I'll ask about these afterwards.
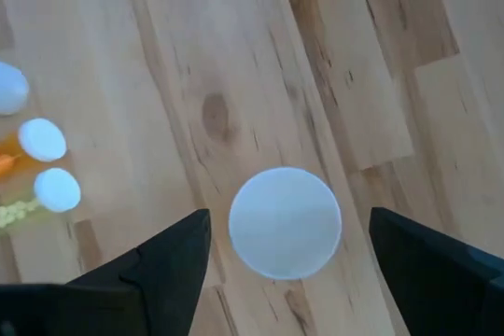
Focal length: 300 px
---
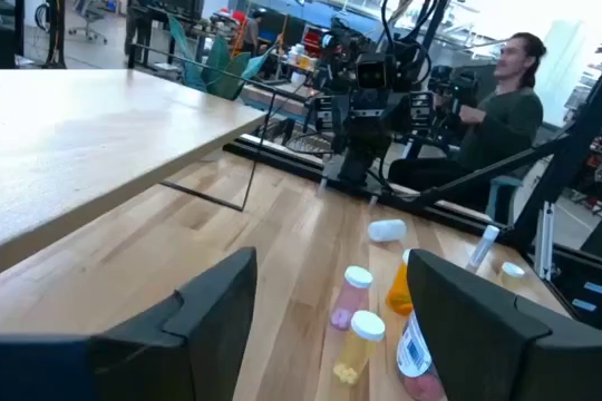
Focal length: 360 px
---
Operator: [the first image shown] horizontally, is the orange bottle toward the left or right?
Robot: left
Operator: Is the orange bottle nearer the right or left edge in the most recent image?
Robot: right
